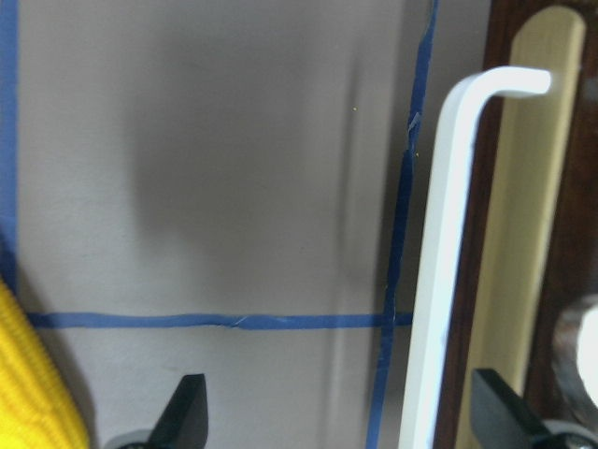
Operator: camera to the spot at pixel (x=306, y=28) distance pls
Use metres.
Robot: 0.268 metres, roughly.
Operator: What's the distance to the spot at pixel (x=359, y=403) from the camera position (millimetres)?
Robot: Maybe 325 millimetres.
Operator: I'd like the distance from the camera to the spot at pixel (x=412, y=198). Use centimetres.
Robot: 30.8 centimetres, roughly.
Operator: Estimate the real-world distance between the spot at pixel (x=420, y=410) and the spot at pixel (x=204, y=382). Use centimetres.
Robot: Straight line: 8.3 centimetres.
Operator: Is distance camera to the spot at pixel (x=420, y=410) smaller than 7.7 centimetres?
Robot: nope
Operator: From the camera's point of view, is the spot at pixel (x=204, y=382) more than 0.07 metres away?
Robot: yep
